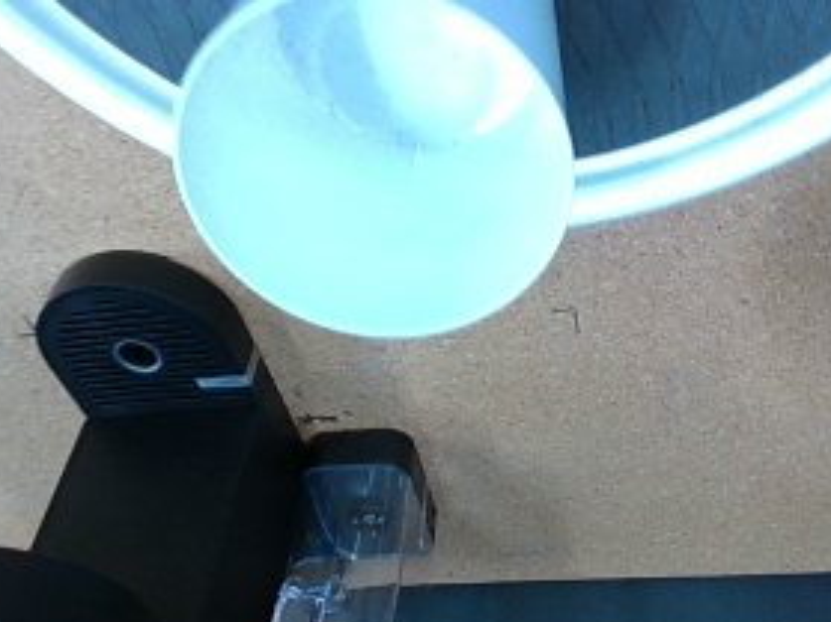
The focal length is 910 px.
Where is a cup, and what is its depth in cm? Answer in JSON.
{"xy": [373, 156], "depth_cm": 22.8}
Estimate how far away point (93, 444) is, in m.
0.576
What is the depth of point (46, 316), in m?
0.530
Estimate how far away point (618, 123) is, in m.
0.242
